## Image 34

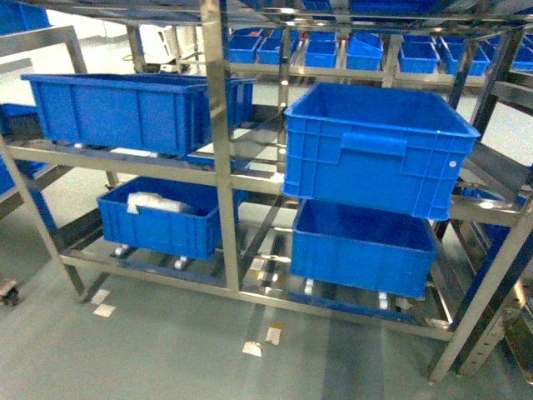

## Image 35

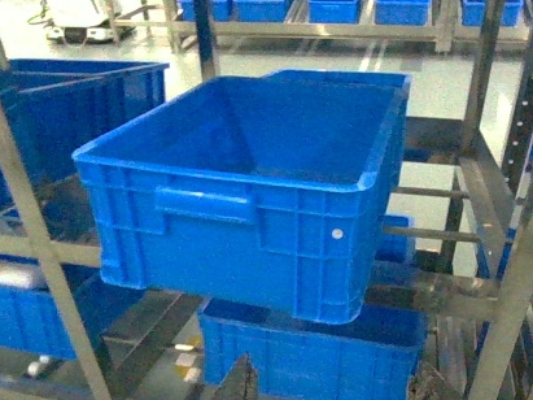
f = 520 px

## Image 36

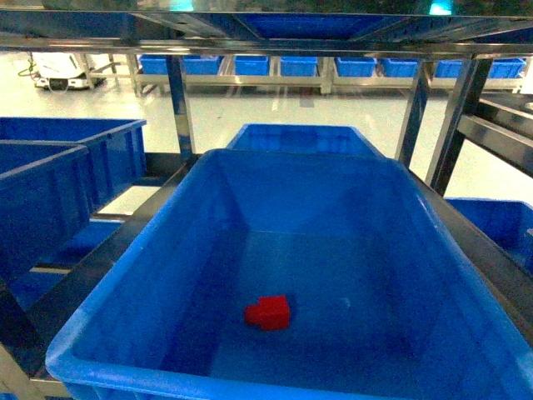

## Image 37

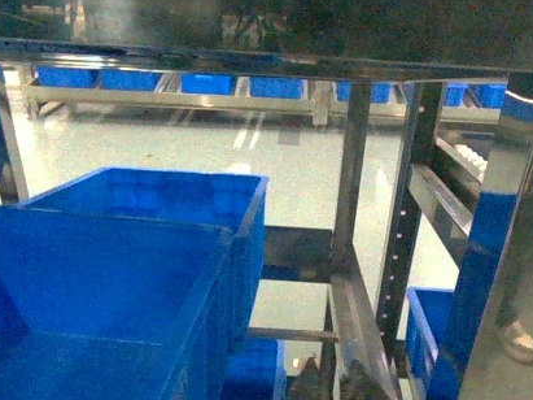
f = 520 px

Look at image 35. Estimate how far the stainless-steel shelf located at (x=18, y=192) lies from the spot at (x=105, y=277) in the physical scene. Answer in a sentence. I get 20.1 cm.
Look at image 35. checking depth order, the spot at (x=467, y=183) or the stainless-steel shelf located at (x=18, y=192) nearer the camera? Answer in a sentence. The stainless-steel shelf located at (x=18, y=192) sits closer.
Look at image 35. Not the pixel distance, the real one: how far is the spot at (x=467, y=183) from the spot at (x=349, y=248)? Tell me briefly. ~57.9 cm
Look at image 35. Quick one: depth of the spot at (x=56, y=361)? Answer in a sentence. It's about 120.4 cm away.
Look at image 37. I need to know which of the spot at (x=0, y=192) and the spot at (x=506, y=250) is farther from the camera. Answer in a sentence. The more distant is the spot at (x=0, y=192).
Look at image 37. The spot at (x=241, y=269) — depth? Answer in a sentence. Its depth is about 63.8 cm.
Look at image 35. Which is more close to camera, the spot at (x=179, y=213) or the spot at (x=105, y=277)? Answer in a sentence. Pretty sure it's the spot at (x=179, y=213).
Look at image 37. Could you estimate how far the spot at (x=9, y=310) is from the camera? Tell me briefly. Approximately 63.9 cm.
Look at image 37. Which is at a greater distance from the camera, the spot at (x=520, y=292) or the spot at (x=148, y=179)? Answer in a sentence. It's the spot at (x=148, y=179).
